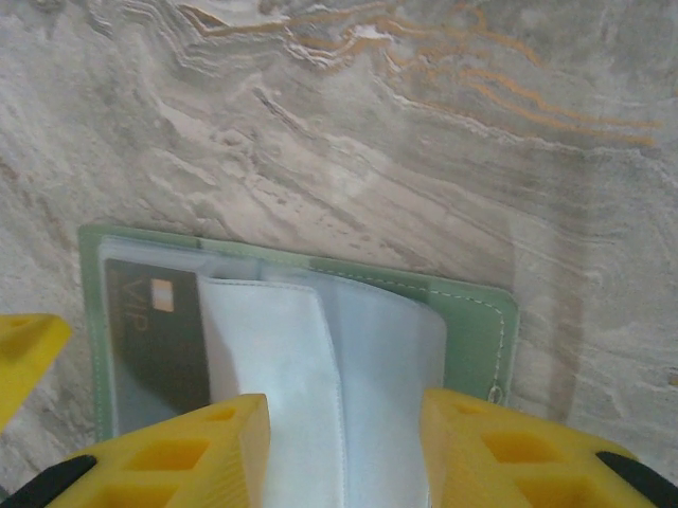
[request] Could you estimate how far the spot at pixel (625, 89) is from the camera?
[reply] 3 in
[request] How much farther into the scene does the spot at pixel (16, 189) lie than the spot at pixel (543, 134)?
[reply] 4 in
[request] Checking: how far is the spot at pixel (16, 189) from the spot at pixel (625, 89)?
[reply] 10 in
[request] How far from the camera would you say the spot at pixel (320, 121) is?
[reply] 5 in
